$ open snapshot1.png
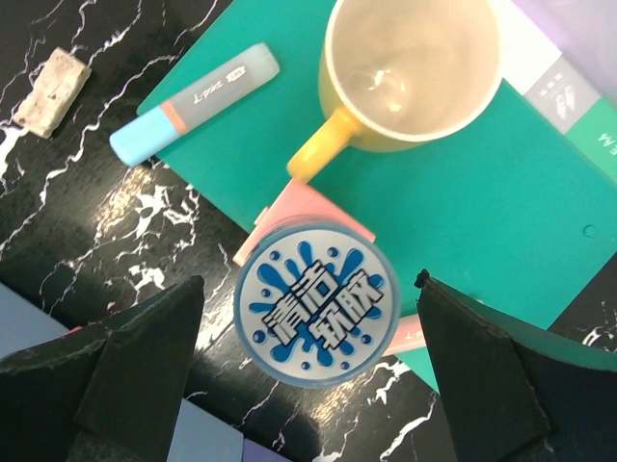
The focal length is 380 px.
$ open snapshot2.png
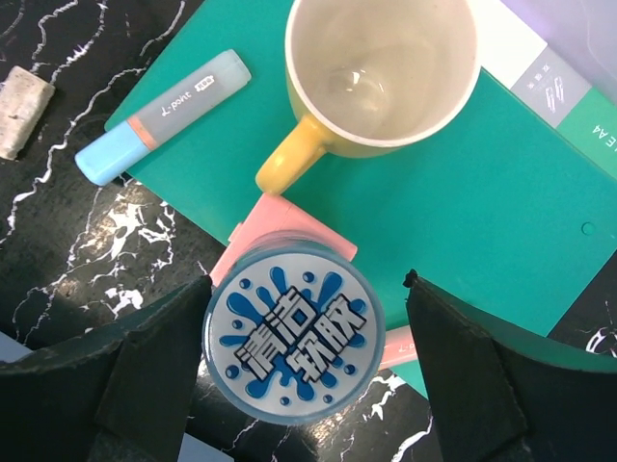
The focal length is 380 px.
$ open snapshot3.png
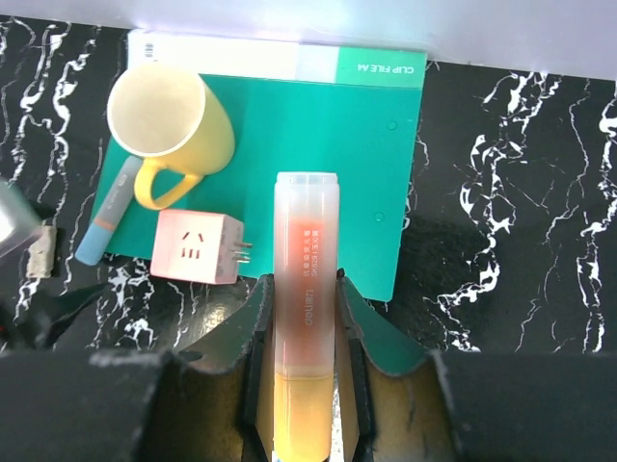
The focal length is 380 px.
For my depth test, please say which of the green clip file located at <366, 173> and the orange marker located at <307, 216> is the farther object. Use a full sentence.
When the green clip file located at <366, 173> and the orange marker located at <307, 216> are compared by camera distance, the farther is the green clip file.

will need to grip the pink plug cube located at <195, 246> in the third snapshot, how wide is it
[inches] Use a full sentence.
The pink plug cube located at <195, 246> in the third snapshot has a width of 3.0 inches.

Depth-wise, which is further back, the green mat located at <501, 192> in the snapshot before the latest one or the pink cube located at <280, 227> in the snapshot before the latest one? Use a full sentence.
Of the green mat located at <501, 192> in the snapshot before the latest one and the pink cube located at <280, 227> in the snapshot before the latest one, the one farther from the camera is the green mat.

